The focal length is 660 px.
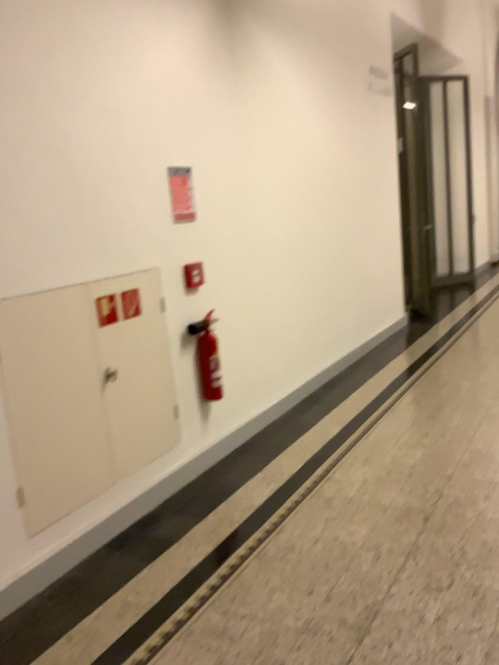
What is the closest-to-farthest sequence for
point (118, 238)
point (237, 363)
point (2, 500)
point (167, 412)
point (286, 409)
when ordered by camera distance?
point (2, 500), point (118, 238), point (167, 412), point (237, 363), point (286, 409)

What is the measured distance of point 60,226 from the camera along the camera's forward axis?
2.89 metres

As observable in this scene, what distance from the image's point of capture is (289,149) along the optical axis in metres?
4.78

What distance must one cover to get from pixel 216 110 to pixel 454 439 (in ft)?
7.96

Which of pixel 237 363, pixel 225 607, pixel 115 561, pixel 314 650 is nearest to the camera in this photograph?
pixel 314 650

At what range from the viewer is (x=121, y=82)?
3.19 meters

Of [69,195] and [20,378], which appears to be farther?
[69,195]

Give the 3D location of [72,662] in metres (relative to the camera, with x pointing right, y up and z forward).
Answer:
(-0.59, -1.11, 2.24)

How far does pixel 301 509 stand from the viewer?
10.4 feet

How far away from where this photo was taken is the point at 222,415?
161 inches

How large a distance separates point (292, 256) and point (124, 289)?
6.13 ft

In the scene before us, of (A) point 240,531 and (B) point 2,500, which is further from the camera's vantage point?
(A) point 240,531

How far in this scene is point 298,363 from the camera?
4.93 meters

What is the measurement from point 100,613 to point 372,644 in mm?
1015

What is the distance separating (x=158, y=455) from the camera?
3528mm

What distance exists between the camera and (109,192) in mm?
3154

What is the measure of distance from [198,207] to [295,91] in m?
1.60

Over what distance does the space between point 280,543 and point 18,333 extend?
4.68ft

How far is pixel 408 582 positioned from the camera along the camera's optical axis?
2.49 meters

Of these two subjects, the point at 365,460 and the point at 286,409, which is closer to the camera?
the point at 365,460

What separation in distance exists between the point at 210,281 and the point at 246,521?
4.91 ft

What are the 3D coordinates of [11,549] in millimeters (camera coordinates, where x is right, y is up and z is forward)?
(-952, -869, 2659)

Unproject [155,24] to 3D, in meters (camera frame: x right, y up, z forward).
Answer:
(-0.49, 1.61, 3.41)
